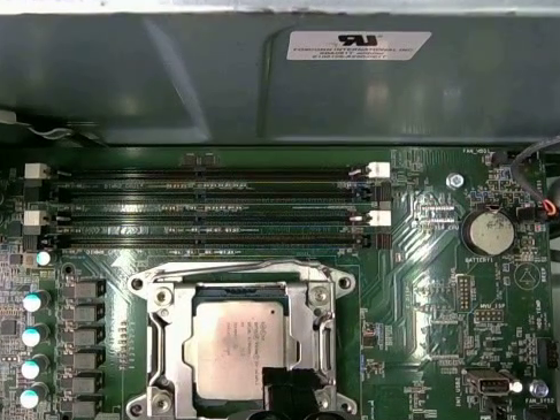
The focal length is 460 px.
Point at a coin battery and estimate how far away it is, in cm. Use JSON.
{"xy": [488, 234], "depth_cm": 20.4}
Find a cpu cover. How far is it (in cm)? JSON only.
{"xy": [161, 344], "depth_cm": 20.0}
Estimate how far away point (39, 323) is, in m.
0.204
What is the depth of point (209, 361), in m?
0.197
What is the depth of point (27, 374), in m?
0.196
